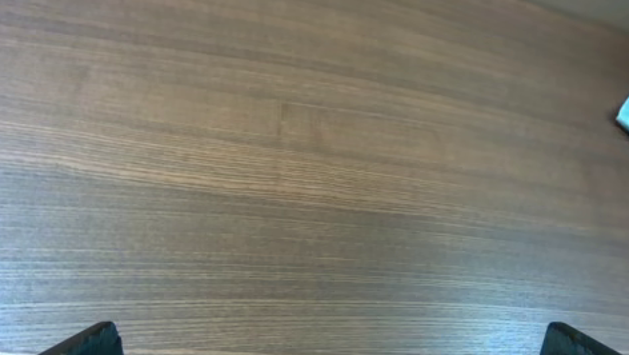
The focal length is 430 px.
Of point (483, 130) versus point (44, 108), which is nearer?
point (44, 108)

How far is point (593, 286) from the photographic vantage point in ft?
1.36

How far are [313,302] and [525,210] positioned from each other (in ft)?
0.83

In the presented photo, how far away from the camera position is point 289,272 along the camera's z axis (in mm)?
333

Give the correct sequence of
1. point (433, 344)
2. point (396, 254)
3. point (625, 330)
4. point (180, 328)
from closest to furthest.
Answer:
point (180, 328) < point (433, 344) < point (396, 254) < point (625, 330)

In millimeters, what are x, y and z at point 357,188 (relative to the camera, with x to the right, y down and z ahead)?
(39, 10, 389)

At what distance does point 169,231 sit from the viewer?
32.1 centimetres

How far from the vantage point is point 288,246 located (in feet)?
1.12

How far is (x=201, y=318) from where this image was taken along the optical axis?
0.30 metres

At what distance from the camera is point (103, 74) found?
0.37 m

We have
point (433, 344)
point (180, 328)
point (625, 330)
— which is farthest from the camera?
point (625, 330)

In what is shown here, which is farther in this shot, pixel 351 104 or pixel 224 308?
pixel 351 104

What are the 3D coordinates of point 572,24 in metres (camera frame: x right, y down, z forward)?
(0.398, -0.236, 0.652)

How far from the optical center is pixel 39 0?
38.6 centimetres

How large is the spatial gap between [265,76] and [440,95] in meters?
0.20

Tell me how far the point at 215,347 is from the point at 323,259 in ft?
0.34

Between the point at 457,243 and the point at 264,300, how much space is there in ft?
0.61

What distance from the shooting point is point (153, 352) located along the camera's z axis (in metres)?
0.28

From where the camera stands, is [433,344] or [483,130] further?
[483,130]

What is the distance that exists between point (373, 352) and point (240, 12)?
34.9 cm

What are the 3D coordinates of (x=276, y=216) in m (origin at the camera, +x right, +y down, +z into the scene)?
(-0.030, 0.032, 0.352)

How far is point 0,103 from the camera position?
0.33 meters

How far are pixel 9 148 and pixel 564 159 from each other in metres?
0.54
